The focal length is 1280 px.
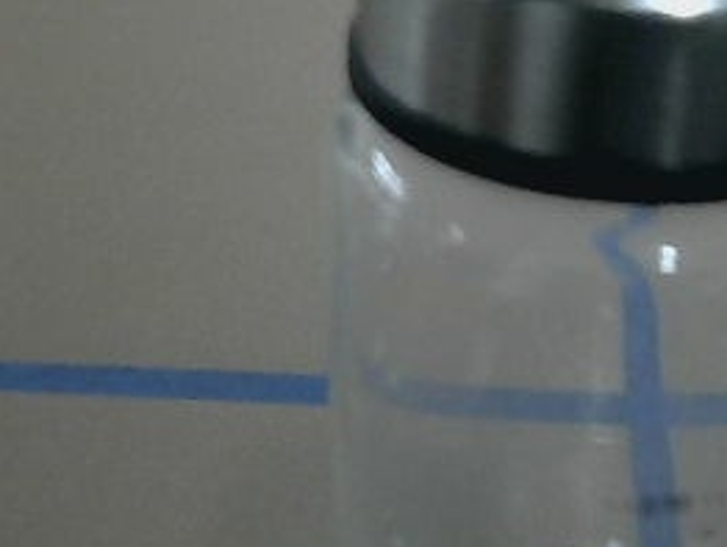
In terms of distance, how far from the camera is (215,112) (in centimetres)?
41.2

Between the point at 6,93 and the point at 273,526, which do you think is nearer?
the point at 273,526

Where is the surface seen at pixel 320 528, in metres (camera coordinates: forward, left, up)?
(0.273, 0.009, -0.053)

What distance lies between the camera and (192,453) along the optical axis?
0.292 meters

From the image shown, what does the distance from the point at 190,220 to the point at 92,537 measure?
114mm

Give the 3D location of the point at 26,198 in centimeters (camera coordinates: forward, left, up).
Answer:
(37.3, 9.6, 2.2)

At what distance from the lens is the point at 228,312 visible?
33.1 centimetres

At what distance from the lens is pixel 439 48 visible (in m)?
0.244

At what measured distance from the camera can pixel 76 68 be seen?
436 millimetres

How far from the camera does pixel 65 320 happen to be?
330 millimetres

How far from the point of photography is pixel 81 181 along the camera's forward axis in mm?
380

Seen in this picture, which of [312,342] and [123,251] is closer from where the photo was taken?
[312,342]

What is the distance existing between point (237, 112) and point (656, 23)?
207 mm

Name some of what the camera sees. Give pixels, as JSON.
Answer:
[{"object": "bottle", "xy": [622, 342]}]

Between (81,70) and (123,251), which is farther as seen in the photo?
(81,70)

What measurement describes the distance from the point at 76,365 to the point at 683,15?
16.9cm

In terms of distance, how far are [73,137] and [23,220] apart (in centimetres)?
4.5

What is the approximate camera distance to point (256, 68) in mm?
436
